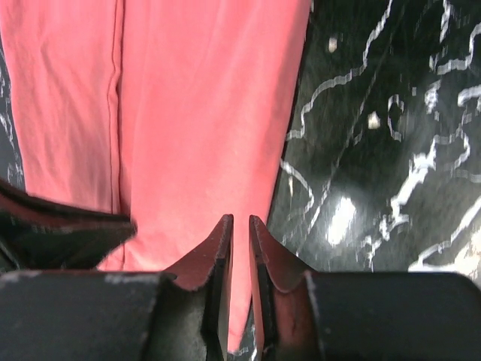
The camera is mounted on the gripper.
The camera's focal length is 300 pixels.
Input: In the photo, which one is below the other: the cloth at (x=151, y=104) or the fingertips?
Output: In the photo, the fingertips are below the cloth at (x=151, y=104).
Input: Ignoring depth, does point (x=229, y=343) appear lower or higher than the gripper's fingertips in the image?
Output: Point (x=229, y=343) is lower in the image.
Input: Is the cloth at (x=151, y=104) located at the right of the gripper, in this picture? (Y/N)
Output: N
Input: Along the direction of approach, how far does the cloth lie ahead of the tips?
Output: 4.1 inches from the fingertips.
